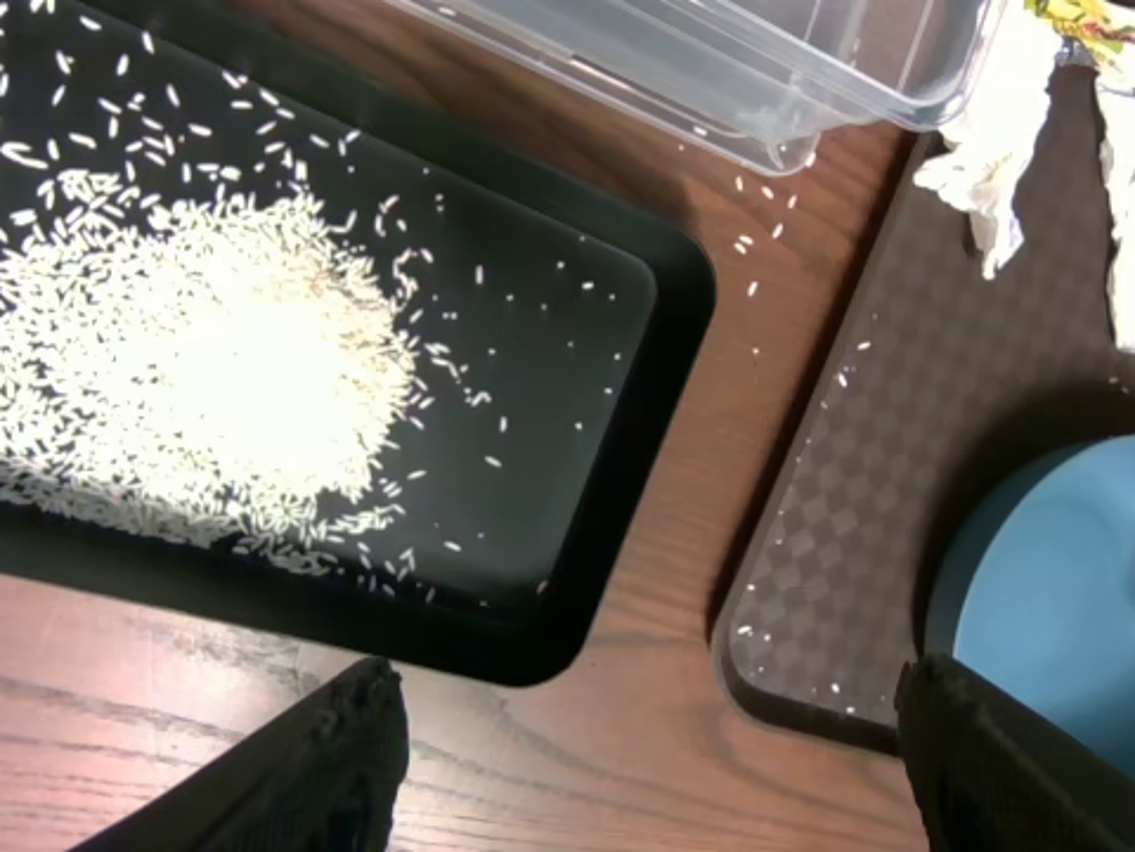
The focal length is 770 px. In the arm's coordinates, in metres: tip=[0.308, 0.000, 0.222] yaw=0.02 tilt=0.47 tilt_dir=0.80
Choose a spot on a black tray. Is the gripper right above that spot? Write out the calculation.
Black tray: pixel (575, 351)
Going straight down, the gripper lands at: (449, 438)
Gap right in the image ≈ 0.051 m
Gap up in the image ≈ 0.035 m
Image right, in the arm's axes = (cos(yaw), sin(yaw)) = (cos(0.02), sin(0.02)) = (1.000, 0.020)
Image up, in the arm's axes = (-sin(yaw), cos(yaw)) = (-0.020, 1.000)
Move = gap right · image right + gap up · image up = 0.051 · (1.000, 0.020) + 0.035 · (-0.020, 1.000) = (0.050, 0.036) m
Goal = tip + move = (0.308, 0.000) + (0.050, 0.036) = (0.358, 0.036) m
Distance to move = √(0.050² + 0.036²) = 0.062 m
Lined up (within 0.02 m)? 0.062 ≥ 0.02, so no
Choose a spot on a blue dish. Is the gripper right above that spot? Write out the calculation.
Blue dish: pixel (1100, 559)
Going straight down, the gripper lands at: (449, 438)
Gap right in the image ≈ 0.355 m
Gap up in the image ≈ -0.081 m
Image right, in the arm's axes = (cos(yaw), sin(yaw)) = (cos(0.02), sin(0.02)) = (1.000, 0.020)
Image up, in the arm's axes = (-sin(yaw), cos(yaw)) = (-0.020, 1.000)
Move = gap right · image right + gap up · image up = 0.355 · (1.000, 0.020) + (-0.081) · (-0.020, 1.000) = (0.357, -0.074) m
Goal = tip + move = (0.308, 0.000) + (0.357, -0.074) = (0.665, -0.074) m
Distance to move = √(0.357² + (-0.074)²) = 0.365 m
Lined up (within 0.02 m)? 0.365 ≥ 0.02, so no
